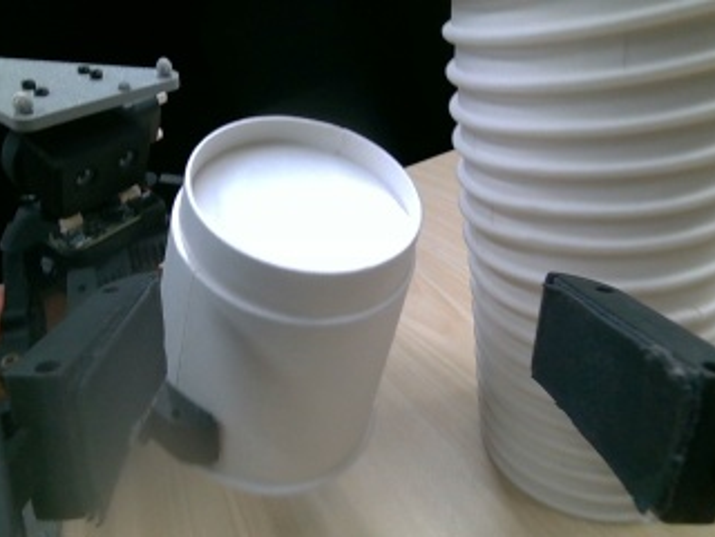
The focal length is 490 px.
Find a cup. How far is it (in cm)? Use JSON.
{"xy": [291, 303], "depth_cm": 11.4}
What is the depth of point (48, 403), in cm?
6.2
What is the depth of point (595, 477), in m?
0.178
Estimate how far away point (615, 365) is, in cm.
7.6
